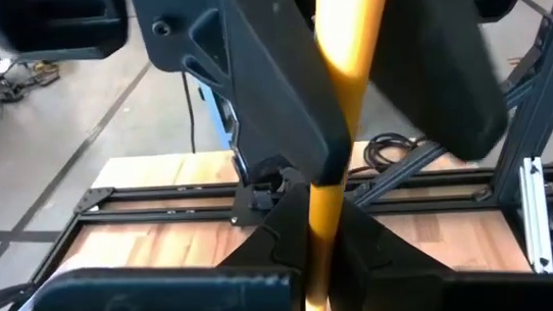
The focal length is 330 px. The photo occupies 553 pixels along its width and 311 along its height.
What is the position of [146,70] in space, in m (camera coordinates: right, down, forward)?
(-1.355, -0.883, 3.435)

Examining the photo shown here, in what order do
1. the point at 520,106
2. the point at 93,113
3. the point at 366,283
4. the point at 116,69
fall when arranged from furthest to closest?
1. the point at 116,69
2. the point at 93,113
3. the point at 520,106
4. the point at 366,283

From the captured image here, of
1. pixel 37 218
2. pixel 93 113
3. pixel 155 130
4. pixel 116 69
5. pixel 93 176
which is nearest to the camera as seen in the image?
pixel 37 218

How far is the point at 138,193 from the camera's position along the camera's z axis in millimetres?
652

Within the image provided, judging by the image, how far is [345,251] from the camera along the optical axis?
0.231 ft

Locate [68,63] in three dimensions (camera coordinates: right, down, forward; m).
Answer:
(-2.495, -1.104, 3.948)

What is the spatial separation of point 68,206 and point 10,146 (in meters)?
1.190

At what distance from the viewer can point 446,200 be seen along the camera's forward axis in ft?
1.702

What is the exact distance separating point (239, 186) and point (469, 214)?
38.2cm

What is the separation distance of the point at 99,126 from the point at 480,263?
2.855 meters

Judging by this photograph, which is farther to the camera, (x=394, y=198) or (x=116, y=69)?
(x=116, y=69)

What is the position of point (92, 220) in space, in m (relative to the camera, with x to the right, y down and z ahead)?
(-0.344, 0.122, 0.621)

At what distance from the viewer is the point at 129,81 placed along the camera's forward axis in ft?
10.820

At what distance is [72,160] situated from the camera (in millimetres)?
2392

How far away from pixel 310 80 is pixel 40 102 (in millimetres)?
3974

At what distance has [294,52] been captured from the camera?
0.062 m

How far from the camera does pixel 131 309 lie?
36mm

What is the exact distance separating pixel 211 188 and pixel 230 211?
75 millimetres

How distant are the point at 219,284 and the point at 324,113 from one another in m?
0.036

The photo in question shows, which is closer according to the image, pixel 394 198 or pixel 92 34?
pixel 92 34

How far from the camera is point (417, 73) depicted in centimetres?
7.7

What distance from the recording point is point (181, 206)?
0.617 meters
